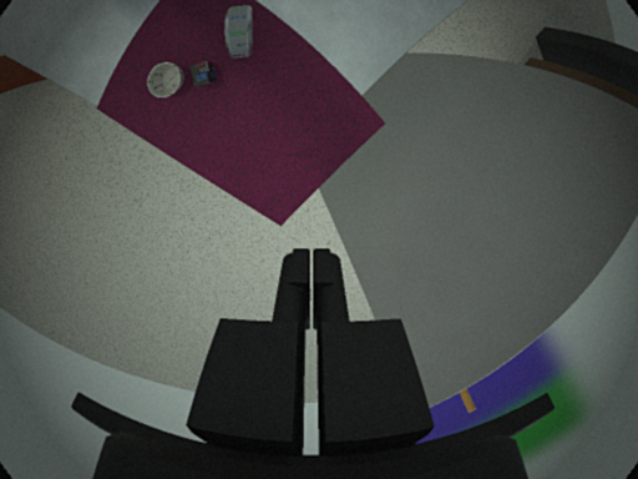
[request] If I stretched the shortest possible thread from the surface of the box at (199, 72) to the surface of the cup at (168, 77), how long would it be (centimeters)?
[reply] ~2.2 centimetres
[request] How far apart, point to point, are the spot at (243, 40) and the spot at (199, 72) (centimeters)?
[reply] ~7.9 centimetres
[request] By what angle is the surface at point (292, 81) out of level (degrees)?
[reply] ~0 deg
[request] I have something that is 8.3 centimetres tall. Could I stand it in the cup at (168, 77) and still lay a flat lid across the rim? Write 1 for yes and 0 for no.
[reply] 0
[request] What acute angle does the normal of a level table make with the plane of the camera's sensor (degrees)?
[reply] ~49 deg
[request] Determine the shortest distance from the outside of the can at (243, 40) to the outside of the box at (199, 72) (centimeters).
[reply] ~3.4 centimetres
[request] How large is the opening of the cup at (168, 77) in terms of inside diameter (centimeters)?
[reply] ~5.5 centimetres
